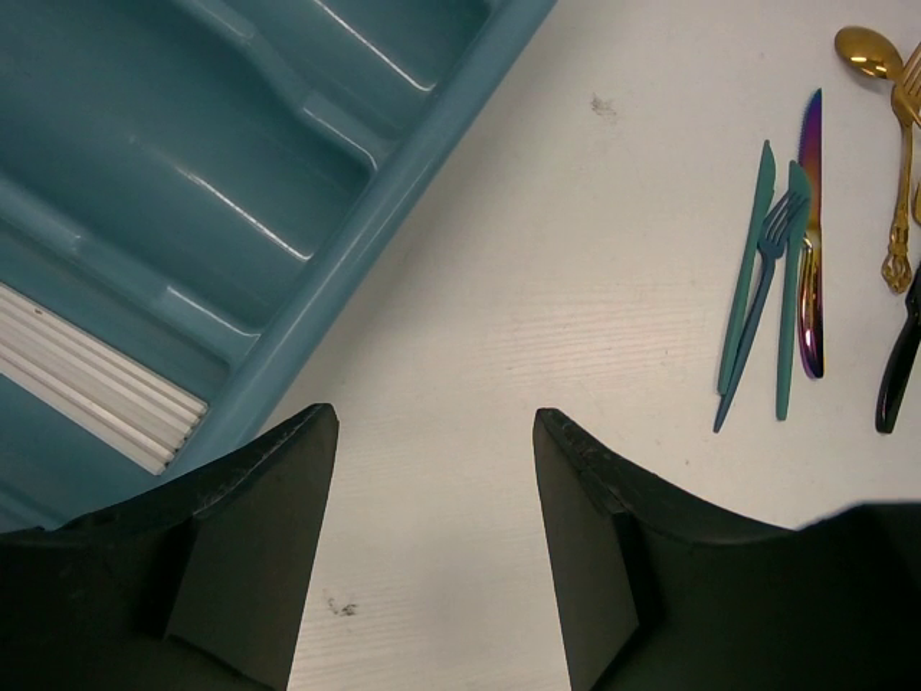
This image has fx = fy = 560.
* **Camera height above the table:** 13.1 inches
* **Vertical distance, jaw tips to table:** 7.3 inches
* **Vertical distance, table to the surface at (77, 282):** 0.9 inches
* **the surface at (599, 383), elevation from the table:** 0.0 inches
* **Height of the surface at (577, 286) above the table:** 0.0 inches
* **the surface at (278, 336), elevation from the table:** 3.6 inches
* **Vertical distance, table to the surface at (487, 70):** 3.7 inches
